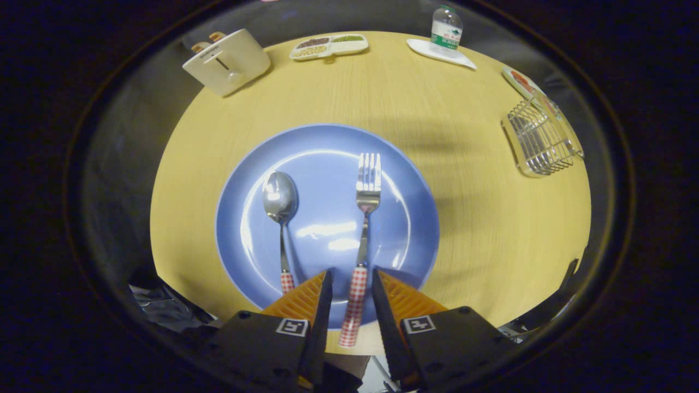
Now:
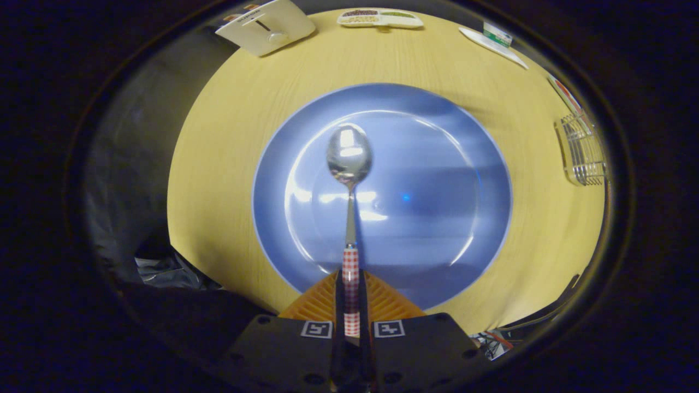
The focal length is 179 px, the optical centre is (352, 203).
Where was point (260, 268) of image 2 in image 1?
[233, 297]
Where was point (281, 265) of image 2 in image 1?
[246, 291]
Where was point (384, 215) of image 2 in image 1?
[320, 244]
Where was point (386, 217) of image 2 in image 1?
[323, 245]
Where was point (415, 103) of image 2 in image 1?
[342, 139]
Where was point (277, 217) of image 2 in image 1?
[238, 250]
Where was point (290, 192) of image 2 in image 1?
[245, 229]
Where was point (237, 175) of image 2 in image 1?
[206, 214]
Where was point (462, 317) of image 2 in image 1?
hidden
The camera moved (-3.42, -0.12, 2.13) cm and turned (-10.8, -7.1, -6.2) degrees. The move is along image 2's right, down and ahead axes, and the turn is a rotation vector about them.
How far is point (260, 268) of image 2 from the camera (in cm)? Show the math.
In image 1: (233, 297)
Lens distortion: too large to triangulate
Estimated depth: about 18.3 cm
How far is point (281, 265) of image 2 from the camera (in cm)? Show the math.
In image 1: (246, 291)
Lens distortion: too large to triangulate
Estimated depth: about 14.5 cm
